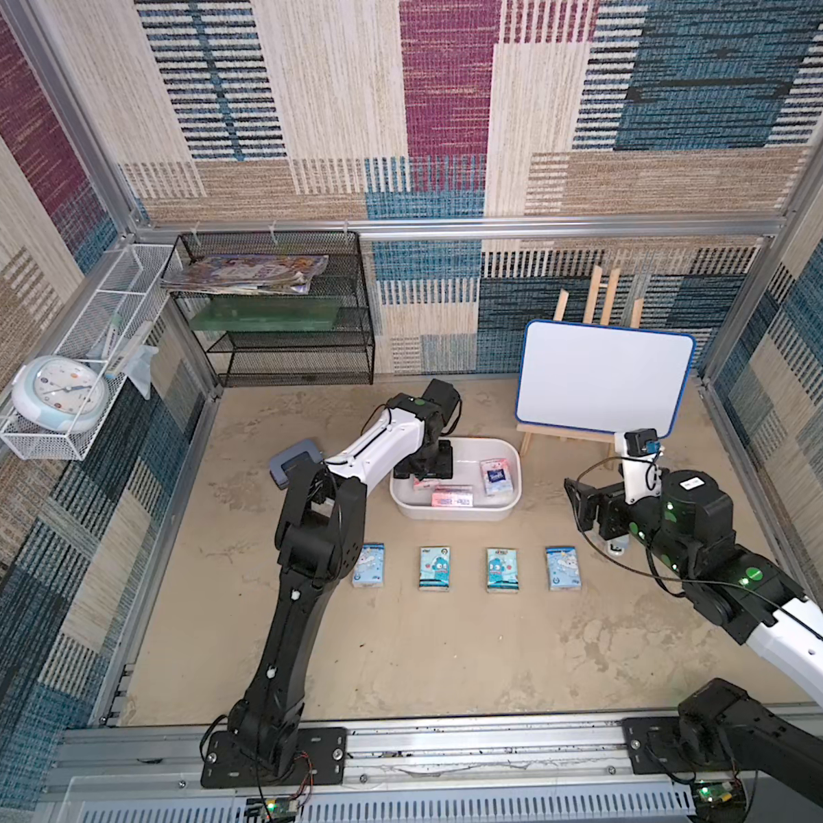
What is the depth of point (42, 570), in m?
0.741
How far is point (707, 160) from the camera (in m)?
0.888
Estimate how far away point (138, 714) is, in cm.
79.5
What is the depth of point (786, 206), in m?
0.946
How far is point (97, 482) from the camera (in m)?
0.855
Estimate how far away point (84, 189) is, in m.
0.844
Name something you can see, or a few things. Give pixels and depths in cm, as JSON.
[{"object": "pink white tissue pack", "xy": [440, 498], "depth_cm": 92.7}, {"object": "pink blue tissue pack", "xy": [497, 479], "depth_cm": 101.5}, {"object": "blue framed whiteboard", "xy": [569, 374], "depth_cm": 95.4}, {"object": "black wire mesh shelf", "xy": [280, 308], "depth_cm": 108.5}, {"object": "white round clock", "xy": [64, 394], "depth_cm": 68.6}, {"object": "green board on shelf", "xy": [218, 312], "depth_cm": 101.7}]
